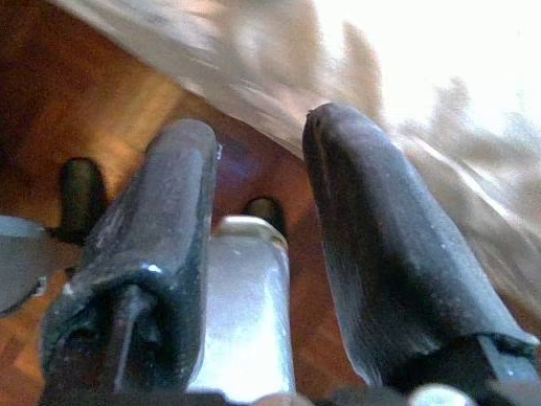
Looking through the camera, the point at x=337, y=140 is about 7.8 centimeters away.
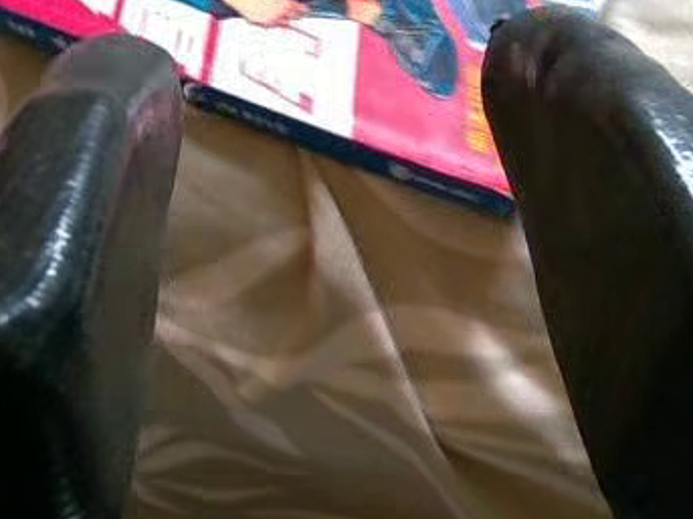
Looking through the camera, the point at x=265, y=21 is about 23.9 centimeters away.
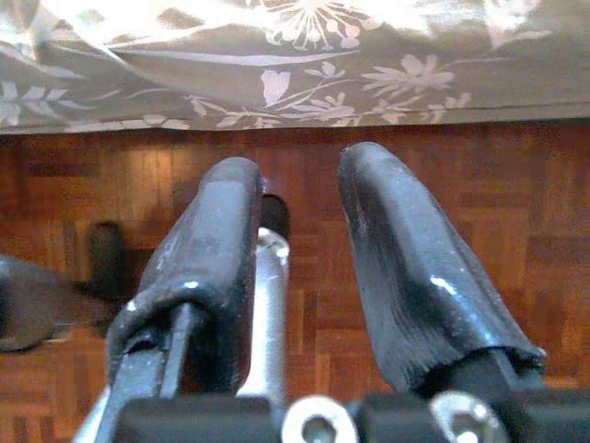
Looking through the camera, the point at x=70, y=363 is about 74.9 centimeters away.
